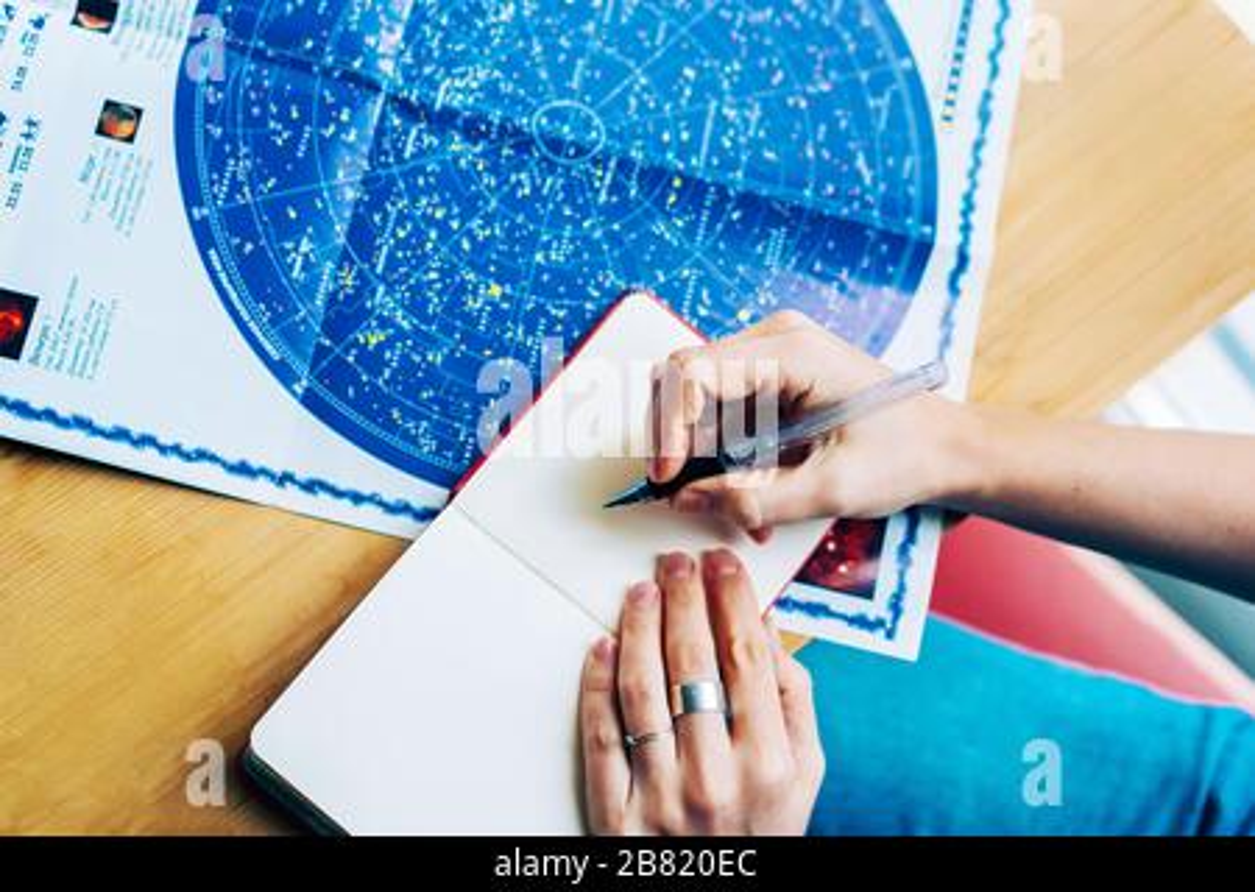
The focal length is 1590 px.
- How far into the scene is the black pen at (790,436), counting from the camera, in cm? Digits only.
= 59.1
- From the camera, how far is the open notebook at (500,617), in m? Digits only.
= 0.602
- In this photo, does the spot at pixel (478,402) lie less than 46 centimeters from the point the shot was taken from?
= No
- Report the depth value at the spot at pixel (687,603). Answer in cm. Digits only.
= 60.9
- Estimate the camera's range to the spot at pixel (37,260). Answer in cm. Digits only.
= 63.5
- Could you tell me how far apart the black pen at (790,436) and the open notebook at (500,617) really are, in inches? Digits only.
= 5.1
